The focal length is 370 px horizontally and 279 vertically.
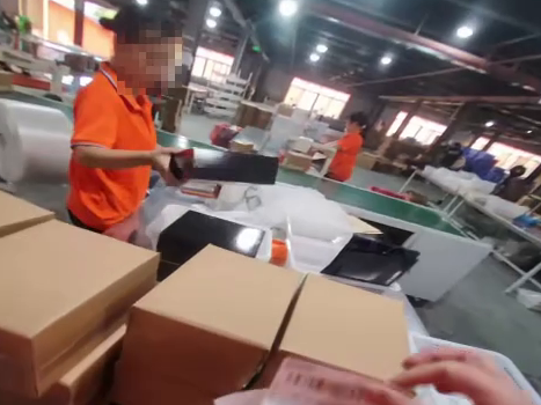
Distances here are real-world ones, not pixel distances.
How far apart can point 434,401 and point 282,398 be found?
0.09m

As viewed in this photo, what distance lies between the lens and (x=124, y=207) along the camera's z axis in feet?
4.50

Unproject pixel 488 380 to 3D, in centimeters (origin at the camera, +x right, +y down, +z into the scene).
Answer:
(12.3, 12.8, 18.2)

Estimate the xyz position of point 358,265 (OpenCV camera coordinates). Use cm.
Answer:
(28.9, 27.1, 120.1)

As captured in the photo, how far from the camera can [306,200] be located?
206.2 cm

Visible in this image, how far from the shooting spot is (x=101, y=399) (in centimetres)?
36.6

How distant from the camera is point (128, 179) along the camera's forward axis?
52.77 inches

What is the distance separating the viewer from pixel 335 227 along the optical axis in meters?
1.76

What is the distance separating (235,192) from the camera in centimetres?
212.3

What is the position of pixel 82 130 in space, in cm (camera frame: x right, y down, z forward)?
(-55.0, -26.5, 118.2)

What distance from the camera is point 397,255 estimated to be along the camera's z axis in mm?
1171

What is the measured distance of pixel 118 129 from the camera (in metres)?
1.23

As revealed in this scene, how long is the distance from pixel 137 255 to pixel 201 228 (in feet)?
1.73

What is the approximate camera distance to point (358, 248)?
1131 millimetres
